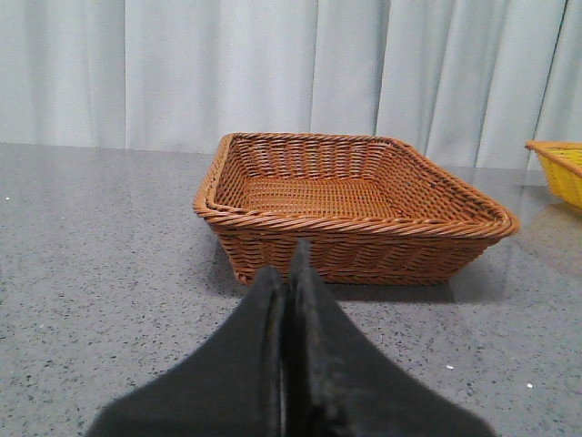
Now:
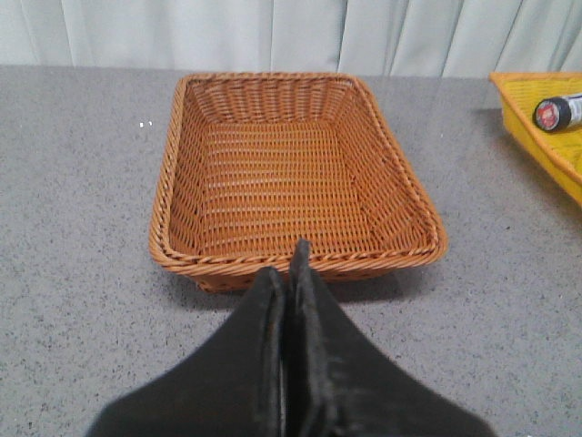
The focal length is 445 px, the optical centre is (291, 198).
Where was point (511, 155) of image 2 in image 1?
[564, 212]
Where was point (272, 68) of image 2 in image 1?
hidden
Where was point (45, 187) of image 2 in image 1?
[86, 211]
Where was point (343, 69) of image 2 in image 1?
hidden
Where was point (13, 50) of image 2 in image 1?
[74, 133]
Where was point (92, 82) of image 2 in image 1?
[142, 158]
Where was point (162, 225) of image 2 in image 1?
[208, 194]
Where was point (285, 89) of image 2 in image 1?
[326, 149]
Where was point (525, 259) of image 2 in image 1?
out of view
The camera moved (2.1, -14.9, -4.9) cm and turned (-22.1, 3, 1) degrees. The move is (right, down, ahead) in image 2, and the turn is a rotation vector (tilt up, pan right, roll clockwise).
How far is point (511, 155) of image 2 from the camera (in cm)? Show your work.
In image 1: (564, 212)
Lens distortion: small
Corrected for the turn = (564, 212) rotated by (22.1, -3, -1) degrees = (548, 31)
Parallax in y = 31 - 155 = -124 px
Pixels from centre = 31 - 198 = -167 px
Depth = (focal length * move down - pixels from centre * move ahead) / parallax = (445 * (-14.9) - (-167) * (-4.9)) / (-124) = (-6630.5 - 818.3) / (-124) = -7448.8 / (-124) = 60.1 cm
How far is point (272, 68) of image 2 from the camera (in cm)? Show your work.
In image 1: hidden, so can't triangulate
Depth ~ 75.0 cm
